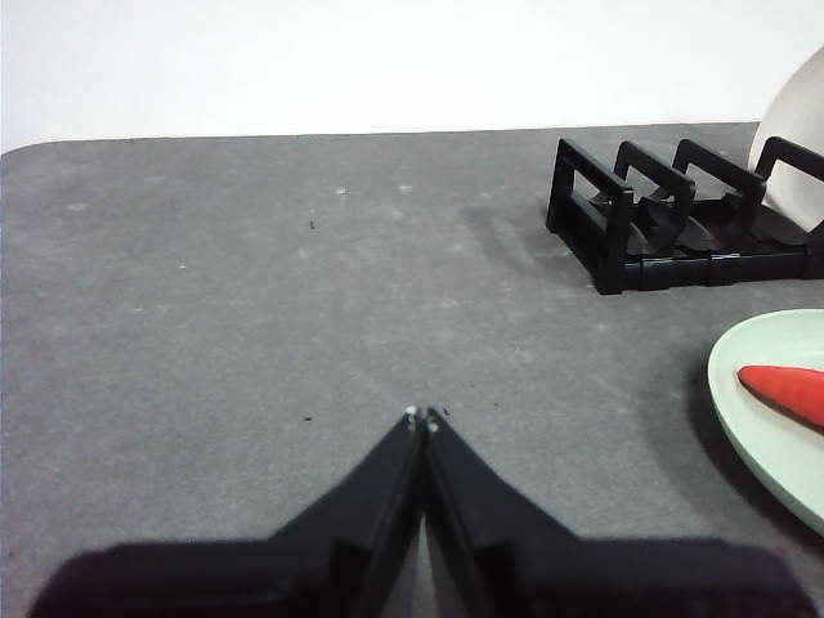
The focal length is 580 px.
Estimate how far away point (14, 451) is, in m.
0.283
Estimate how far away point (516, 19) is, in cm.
71.4
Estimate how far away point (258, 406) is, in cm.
31.3
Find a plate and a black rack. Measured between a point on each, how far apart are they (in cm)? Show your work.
Plate: at (782, 451), depth ≈ 28.7 cm
Black rack: at (667, 238), depth ≈ 41.7 cm
Gap across the image ≈ 12.0 cm
Depth gap = 41.7 − 28.7 = 13.0 cm
Total distance = √(gap across the image² + depth gap²) = √(12.0² + 13.0²) = 17.7 cm
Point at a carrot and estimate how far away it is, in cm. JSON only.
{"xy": [793, 389], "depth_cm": 30.2}
